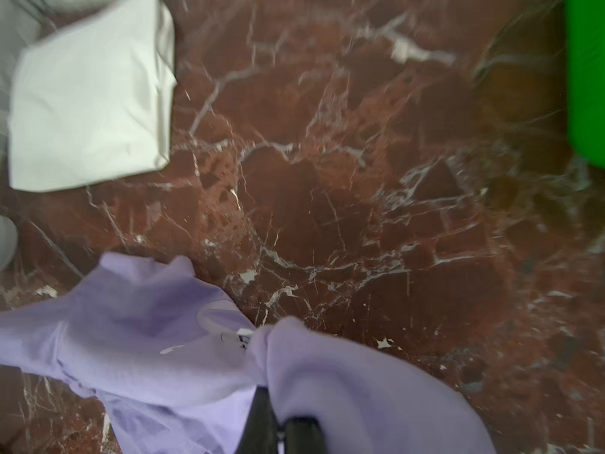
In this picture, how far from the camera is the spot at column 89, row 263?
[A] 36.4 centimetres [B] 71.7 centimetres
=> A
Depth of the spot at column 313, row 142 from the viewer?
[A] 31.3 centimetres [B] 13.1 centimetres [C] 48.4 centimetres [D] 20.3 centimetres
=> A
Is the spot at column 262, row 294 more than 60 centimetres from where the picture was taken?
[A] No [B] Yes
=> A
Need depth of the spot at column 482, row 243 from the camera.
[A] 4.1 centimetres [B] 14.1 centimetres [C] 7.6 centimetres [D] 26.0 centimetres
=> D
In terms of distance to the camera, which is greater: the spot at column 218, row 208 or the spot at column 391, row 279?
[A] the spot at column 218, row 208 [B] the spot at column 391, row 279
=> A
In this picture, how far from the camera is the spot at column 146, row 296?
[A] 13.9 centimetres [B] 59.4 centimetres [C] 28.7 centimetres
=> C
